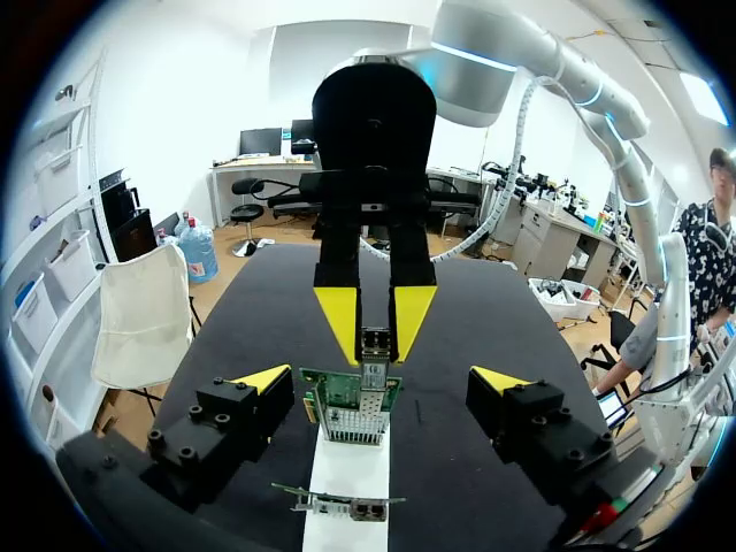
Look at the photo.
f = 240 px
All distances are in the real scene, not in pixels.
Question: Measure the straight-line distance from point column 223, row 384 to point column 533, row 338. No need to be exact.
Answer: Around 0.5 m.

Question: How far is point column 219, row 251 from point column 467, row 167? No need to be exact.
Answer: My estimate is 2.9 m.

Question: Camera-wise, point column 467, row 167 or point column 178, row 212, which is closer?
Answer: Point column 178, row 212, by the look of it.

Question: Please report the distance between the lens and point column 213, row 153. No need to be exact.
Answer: The camera is 1.9 m from point column 213, row 153.

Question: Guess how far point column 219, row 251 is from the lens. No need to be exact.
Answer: Depth: 1.9 m.

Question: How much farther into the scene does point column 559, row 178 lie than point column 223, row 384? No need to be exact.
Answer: Roughly 2.3 m farther from the camera.

